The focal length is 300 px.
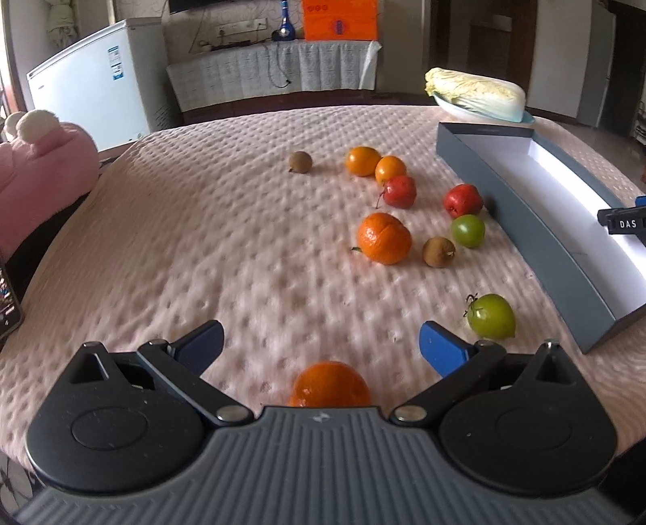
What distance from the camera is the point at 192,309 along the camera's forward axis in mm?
194

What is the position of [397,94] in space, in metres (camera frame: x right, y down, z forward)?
(0.546, -1.164, 1.942)

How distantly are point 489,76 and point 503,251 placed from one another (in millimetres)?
3312

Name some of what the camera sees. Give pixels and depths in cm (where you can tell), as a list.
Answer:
- pink plush toy (36, 170)
- phone (8, 299)
- white freezer (97, 81): 109.6 cm

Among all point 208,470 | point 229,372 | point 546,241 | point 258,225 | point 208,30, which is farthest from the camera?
point 208,30

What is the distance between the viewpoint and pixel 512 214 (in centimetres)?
22.6

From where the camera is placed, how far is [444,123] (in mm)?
327

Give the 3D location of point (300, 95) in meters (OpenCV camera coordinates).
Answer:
(-0.130, -0.912, 1.572)

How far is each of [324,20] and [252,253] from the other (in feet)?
5.413

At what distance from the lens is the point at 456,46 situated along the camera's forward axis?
8.527 ft

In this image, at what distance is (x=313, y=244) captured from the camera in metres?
0.239

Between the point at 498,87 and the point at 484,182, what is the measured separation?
30.3 cm

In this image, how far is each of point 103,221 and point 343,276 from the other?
0.926 feet

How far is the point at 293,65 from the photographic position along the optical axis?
1443 millimetres

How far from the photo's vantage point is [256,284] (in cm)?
21.1

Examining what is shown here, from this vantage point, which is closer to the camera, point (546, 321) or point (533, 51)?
point (546, 321)

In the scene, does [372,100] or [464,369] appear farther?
[372,100]

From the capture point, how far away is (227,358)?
0.169 m
